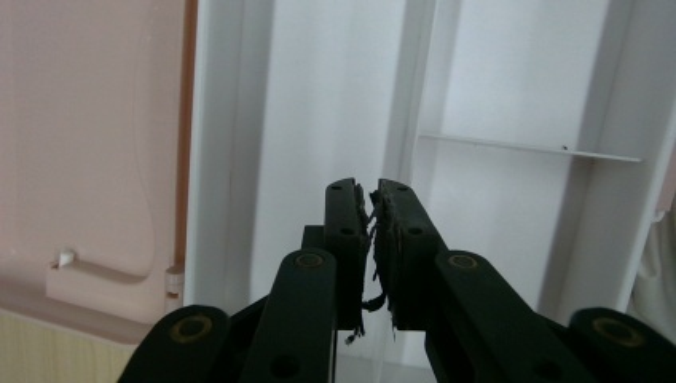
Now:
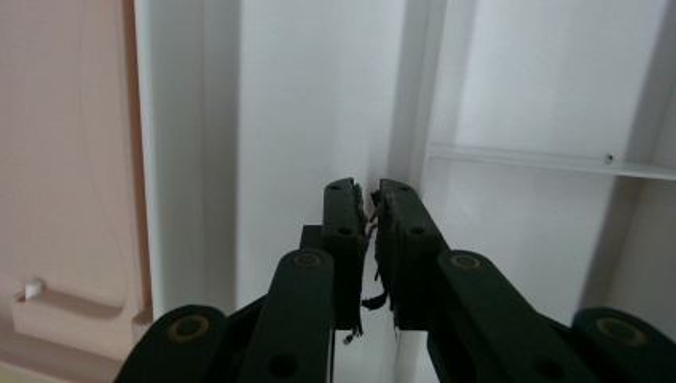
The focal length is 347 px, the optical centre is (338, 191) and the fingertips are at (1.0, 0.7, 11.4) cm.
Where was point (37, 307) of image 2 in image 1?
[69, 273]
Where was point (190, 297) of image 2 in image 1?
[212, 270]
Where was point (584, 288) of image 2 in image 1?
[549, 260]
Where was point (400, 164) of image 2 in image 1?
[395, 153]
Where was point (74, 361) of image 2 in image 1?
[100, 321]
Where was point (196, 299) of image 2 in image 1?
[216, 273]
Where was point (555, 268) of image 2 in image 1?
[525, 242]
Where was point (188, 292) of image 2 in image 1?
[212, 265]
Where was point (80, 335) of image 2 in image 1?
[107, 299]
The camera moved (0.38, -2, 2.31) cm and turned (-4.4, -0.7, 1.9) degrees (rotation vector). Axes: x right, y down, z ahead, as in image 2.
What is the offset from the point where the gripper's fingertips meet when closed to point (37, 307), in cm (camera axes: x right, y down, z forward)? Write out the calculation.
Match in image 1: (69, 273)
Lens distortion: small
With the camera's turn undone = (69, 273) rotated by (4.4, 0.7, -1.9) degrees = (82, 253)
Parallax in y = 253 - 307 = -54 px
Pixels from centre = 253 - 191 = 62 px
Depth = (focal length * move down - pixels from centre * move ahead) / parallax = (347 * (-2) - 62 * 2.31) / (-54) = (-694 - 143.22) / (-54) = -837.22 / (-54) = 15.5 cm
Right of the camera: about -13.6 cm
Down from the camera: about 5.2 cm
Offset = (right, down, depth) - fingertips = (-13.6, 5.2, 15.5) - (1.0, 0.7, 11.4) = (-14.6, 4.5, 4.1) cm
Would closing now pinch that exact spot? no
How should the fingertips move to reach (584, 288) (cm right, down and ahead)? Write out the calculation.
Match in image 1: (549, 260)
Lens distortion: small
With the camera's turn undone = (549, 260) rotated by (4.4, 0.7, -1.9) degrees = (554, 226)
Parallax in y = 226 - 288 = -62 px
Pixels from centre = 226 - 191 = 35 px
Depth = (focal length * move down - pixels from centre * move ahead) / parallax = (347 * (-2) - 35 * 2.31) / (-62) = (-694 - 80.85) / (-62) = -774.85 / (-62) = 12.5 cm
Right of the camera = (x - centre x) * depth / focal length = (584 - 338) * 12.5 / 347 = 8.9 cm
Down from the camera = (y - centre y) * depth / focal length = (288 - 191) * 12.5 / 347 = 3.5 cm
Offset = (right, down, depth) - fingertips = (8.9, 3.5, 12.5) - (1.0, 0.7, 11.4) = (7.9, 2.8, 1.1) cm
Would closing now pinch that exact spot? no
